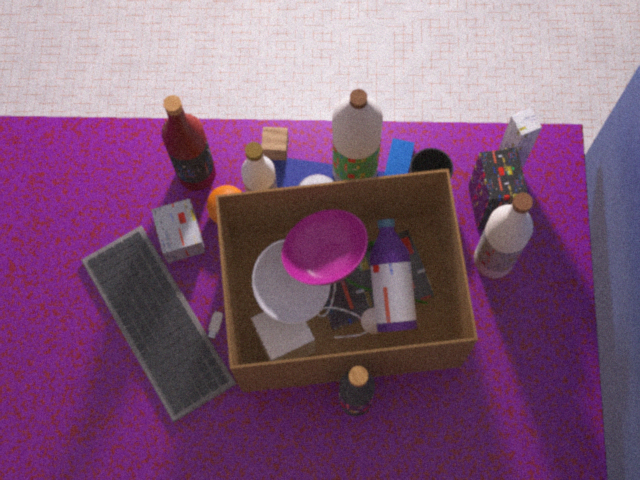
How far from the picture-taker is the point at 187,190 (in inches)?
74.32

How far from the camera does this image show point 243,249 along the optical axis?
1.844 m

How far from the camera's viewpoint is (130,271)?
1.818 m

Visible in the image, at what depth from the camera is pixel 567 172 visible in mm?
1888

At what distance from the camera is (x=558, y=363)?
1767mm

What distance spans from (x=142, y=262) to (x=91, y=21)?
4.000ft

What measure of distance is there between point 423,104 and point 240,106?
50.8 centimetres

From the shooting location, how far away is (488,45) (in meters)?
2.745

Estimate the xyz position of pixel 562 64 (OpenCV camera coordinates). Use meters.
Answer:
(0.680, -0.492, 2.722)

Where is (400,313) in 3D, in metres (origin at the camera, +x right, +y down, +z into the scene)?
(0.137, 0.126, 1.657)

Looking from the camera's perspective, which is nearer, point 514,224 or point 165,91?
point 514,224

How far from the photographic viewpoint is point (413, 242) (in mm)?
1828

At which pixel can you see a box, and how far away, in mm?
(521, 133), 1689 mm

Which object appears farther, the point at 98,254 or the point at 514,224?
the point at 98,254

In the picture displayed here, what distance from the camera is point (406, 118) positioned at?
267.5cm

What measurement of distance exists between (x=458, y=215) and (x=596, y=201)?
1.075 ft

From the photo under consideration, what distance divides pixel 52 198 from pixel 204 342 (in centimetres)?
42.5

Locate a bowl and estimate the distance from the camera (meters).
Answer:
(324, 247), 1.685 meters

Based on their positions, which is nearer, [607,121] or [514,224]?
[514,224]
